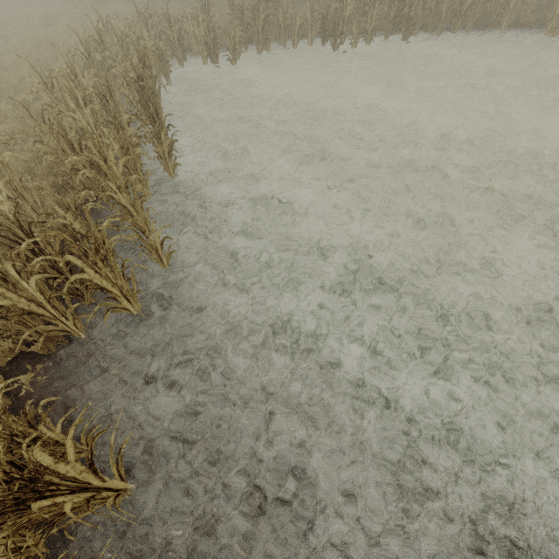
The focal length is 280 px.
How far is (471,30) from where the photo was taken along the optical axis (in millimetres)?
12102

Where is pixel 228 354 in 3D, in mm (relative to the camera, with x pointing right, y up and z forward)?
(-752, -1099, 4113)

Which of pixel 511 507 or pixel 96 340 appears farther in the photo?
pixel 96 340

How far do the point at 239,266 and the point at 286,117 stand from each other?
6.22 meters

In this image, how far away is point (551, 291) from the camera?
4613mm

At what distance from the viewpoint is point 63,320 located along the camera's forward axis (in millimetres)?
3922

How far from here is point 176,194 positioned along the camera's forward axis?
6.52 meters

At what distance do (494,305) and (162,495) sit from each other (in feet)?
17.5

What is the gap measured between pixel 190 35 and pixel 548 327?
1557 centimetres

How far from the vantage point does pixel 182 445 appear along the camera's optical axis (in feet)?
11.2

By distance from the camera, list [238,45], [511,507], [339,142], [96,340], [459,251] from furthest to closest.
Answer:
1. [238,45]
2. [339,142]
3. [459,251]
4. [96,340]
5. [511,507]

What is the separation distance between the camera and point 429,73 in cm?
1034

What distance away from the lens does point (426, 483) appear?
10.3ft

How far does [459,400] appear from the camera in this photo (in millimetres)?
3643

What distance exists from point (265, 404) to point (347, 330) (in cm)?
161

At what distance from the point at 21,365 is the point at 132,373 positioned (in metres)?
1.70

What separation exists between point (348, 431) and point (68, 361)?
407cm

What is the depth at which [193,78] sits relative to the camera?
1109 cm

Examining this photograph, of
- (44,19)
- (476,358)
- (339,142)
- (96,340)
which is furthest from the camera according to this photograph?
(44,19)

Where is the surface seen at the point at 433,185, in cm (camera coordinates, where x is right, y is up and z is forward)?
(357, 217, 647)

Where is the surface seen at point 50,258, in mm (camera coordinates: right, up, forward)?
(-3163, 283, 3855)

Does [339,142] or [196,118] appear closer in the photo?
[339,142]

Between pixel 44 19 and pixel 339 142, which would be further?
pixel 44 19
